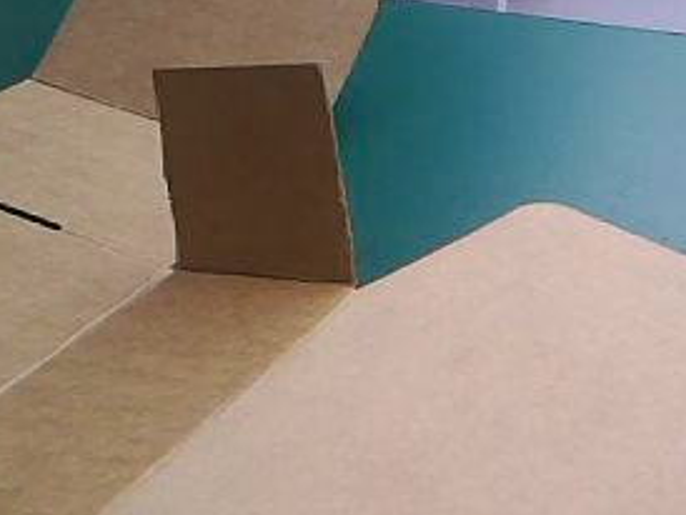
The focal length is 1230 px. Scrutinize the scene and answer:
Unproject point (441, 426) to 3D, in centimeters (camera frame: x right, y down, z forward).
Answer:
(3.5, 6.1, 43.9)

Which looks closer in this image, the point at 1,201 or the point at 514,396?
the point at 514,396

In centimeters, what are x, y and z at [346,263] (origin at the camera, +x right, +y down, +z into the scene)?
(0.2, 0.3, 50.4)

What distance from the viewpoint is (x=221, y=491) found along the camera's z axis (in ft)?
1.353

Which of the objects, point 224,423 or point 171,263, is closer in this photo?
point 224,423

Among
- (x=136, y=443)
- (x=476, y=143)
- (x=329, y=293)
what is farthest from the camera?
(x=476, y=143)

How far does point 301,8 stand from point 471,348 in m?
0.248

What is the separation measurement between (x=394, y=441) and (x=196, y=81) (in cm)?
16.5

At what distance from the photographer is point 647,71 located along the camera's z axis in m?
0.696

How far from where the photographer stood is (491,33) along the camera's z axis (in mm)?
743

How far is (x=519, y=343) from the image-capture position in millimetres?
480

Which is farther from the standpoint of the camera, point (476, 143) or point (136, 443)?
point (476, 143)

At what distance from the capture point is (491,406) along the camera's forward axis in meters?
0.448

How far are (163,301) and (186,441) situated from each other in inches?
3.52

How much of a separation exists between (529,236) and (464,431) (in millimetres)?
138

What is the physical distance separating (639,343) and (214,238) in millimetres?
180

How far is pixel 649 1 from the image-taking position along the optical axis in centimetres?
239.5

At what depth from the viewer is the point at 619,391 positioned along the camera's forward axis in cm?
45.4

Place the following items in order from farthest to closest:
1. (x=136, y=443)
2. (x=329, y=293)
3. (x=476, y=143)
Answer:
(x=476, y=143) → (x=329, y=293) → (x=136, y=443)

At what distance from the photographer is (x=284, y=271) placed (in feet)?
1.690

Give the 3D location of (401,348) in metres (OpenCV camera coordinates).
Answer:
(0.023, 0.036, 0.478)

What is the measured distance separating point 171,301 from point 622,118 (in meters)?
0.272

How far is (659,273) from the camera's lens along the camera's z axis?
52.1 centimetres
